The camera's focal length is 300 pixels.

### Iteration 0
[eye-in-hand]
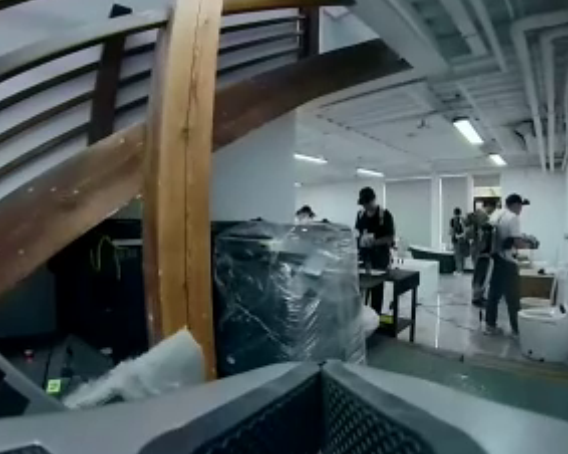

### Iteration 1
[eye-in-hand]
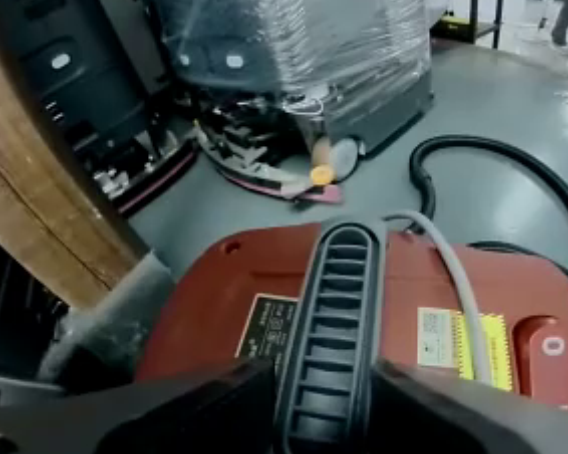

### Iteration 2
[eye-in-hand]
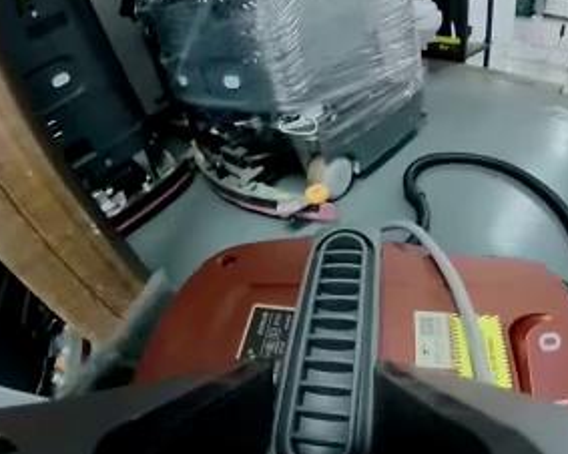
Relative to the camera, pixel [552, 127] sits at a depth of 0.89m.
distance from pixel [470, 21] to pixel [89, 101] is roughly 2.25m
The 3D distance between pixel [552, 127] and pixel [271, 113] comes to 1.11m.
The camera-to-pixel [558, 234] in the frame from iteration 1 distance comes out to 0.56m.
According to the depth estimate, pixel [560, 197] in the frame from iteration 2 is 0.65m from the camera.
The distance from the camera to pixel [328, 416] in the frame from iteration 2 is 0.09m.
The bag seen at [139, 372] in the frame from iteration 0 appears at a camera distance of 0.19m.
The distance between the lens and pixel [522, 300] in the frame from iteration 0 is 2.97m.
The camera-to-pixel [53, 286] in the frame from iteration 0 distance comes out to 1.19m.
